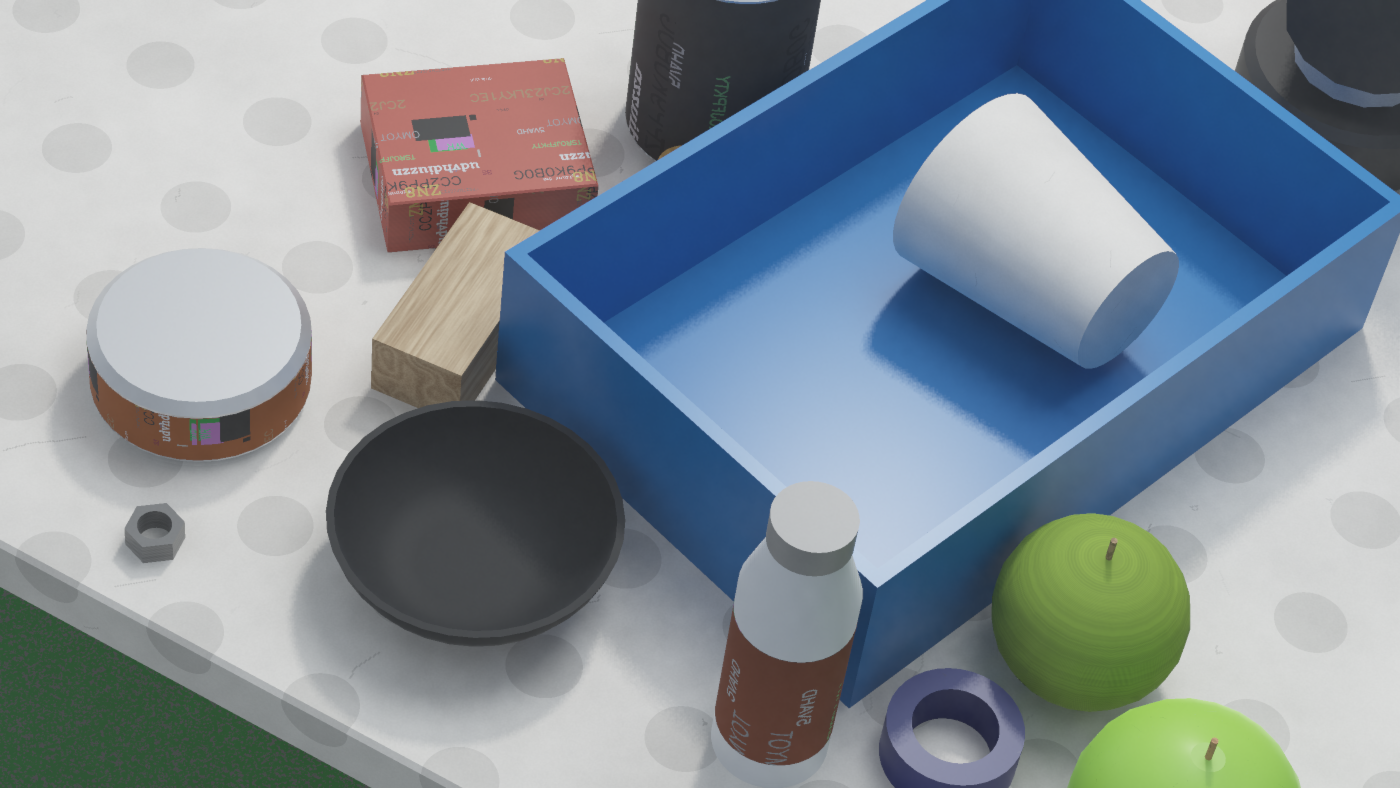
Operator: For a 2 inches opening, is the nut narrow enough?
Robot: yes
